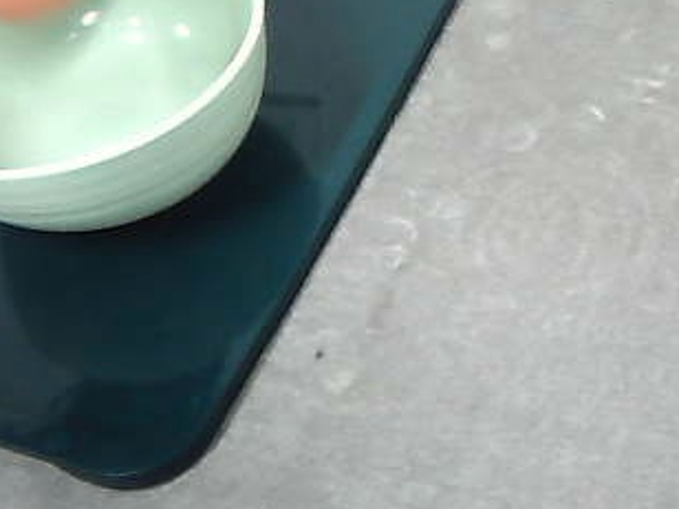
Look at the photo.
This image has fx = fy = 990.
[request] Point to the tray.
[reply] 120,349
[request] For this image, determine the depth of the spot at 281,20. Tell me briefly.
[reply] Maybe 0.44 metres.
